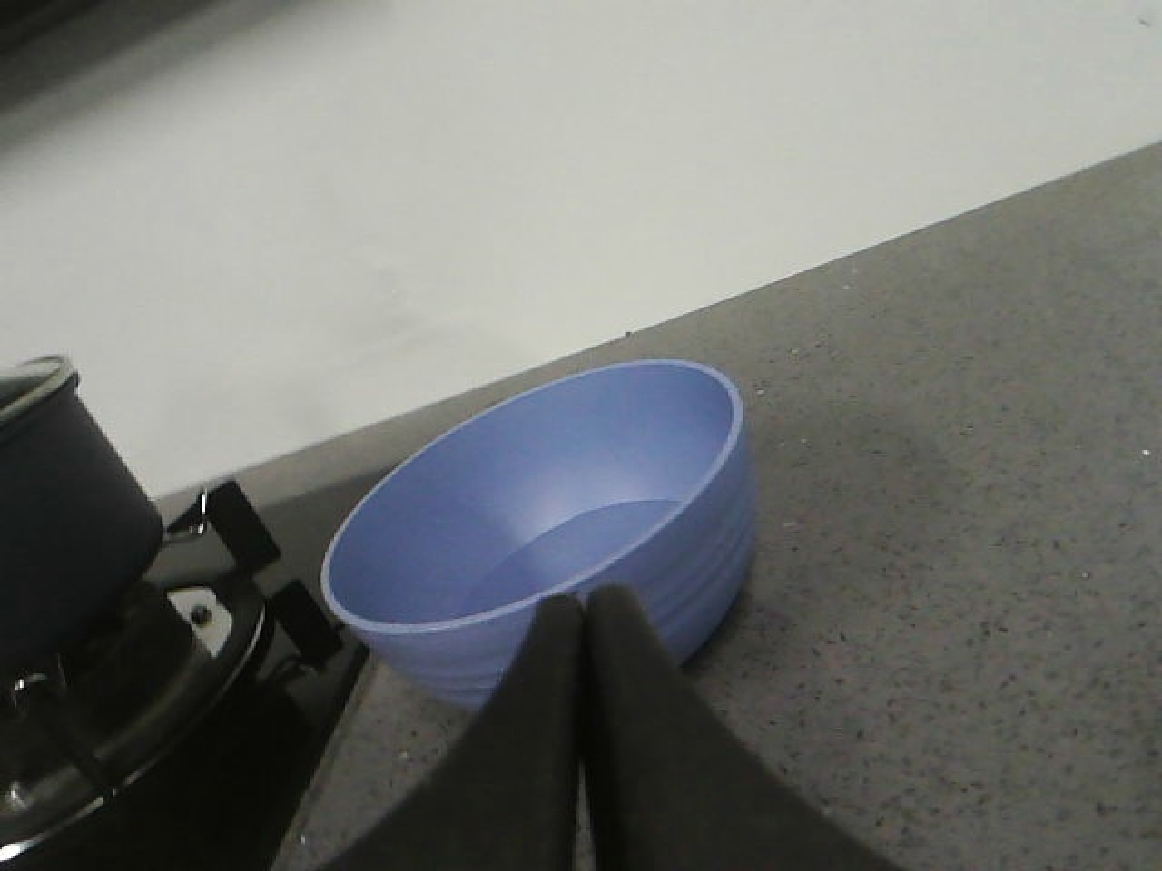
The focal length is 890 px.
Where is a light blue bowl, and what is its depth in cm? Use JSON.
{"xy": [610, 476], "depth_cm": 36.5}
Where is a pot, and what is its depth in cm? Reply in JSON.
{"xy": [78, 518], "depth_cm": 34.6}
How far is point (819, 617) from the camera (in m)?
0.286
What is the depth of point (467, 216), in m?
0.578
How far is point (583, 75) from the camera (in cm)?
53.8
